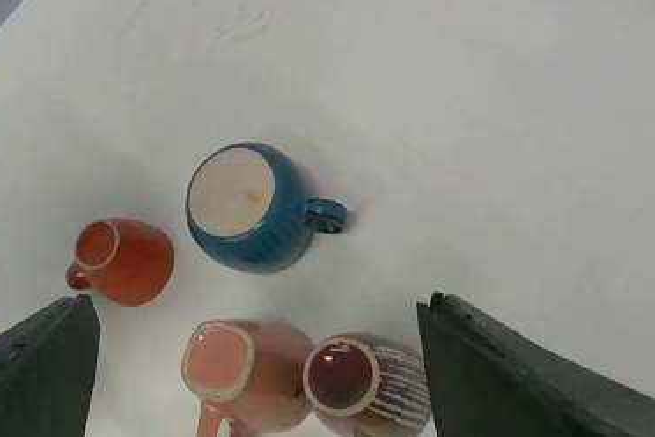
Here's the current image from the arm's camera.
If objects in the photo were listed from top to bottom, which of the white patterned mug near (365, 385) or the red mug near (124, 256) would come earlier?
the red mug
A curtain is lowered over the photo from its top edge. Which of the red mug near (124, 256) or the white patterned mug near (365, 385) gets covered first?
the red mug
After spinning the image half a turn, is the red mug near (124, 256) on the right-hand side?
yes
